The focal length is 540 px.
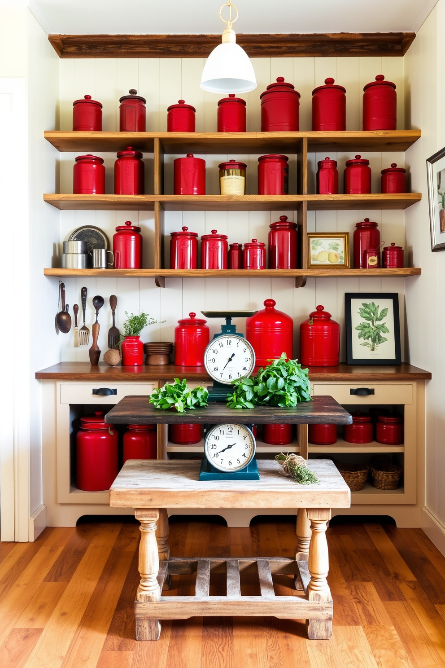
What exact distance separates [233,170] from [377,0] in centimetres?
114

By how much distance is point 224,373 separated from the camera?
2.13m

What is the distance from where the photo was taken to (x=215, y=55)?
189 centimetres

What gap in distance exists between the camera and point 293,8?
9.66ft

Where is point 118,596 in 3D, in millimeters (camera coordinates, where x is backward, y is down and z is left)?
(-2301, 1114, 441)

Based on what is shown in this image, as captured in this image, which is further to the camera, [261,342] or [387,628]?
[261,342]

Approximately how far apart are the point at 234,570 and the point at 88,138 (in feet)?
7.97

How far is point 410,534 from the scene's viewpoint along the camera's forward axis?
2.94 metres

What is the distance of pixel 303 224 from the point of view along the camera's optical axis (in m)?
3.08

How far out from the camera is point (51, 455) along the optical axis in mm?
3018

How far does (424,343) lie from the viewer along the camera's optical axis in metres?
3.06

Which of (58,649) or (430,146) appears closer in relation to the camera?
(58,649)

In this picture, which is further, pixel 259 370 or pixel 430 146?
pixel 430 146

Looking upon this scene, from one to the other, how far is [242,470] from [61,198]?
192cm

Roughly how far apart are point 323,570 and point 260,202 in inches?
78.1

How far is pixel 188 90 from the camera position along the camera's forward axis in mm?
3400

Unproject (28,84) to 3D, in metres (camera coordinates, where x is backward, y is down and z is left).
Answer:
(-2.84, -1.31, 1.02)

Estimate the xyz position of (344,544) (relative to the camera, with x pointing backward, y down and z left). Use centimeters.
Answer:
(-281, 109, -63)

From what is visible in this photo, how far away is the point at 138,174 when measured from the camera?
321cm

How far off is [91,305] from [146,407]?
1517mm

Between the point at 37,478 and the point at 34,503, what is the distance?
0.44 feet
